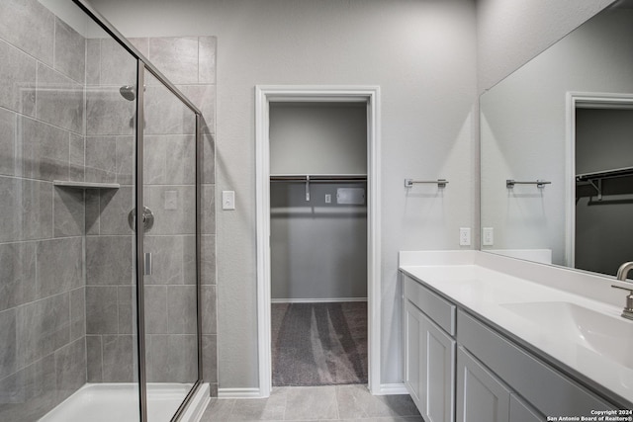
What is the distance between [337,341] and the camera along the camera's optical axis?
2518mm

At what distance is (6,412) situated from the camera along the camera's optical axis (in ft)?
3.78

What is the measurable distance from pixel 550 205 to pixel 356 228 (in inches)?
93.6

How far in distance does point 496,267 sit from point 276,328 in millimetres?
2145

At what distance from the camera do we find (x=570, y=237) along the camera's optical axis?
119cm

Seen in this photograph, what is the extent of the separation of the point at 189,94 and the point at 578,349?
7.23 feet

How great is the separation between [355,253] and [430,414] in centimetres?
229

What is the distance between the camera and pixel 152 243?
55.3 inches

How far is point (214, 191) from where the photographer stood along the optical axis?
1.78m

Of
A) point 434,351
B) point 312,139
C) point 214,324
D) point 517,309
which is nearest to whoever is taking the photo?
point 517,309

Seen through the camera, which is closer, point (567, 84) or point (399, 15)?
point (567, 84)

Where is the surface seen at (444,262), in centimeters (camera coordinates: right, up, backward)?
(88, -35, -182)

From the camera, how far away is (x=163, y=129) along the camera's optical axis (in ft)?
4.82

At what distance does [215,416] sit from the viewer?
5.30 feet

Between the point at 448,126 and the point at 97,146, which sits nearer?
the point at 97,146

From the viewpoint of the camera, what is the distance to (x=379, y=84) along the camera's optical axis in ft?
5.88

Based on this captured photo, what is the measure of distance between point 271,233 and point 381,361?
7.07 ft

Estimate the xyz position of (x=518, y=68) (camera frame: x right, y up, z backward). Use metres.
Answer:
(1.16, 0.81, -1.50)

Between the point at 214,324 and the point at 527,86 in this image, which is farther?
the point at 214,324

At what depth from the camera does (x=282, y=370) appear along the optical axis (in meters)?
2.06

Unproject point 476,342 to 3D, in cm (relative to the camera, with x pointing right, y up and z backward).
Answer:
(61, -50, -100)

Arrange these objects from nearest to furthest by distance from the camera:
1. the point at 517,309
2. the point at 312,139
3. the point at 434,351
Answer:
the point at 517,309 → the point at 434,351 → the point at 312,139

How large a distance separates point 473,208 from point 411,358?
1081 mm
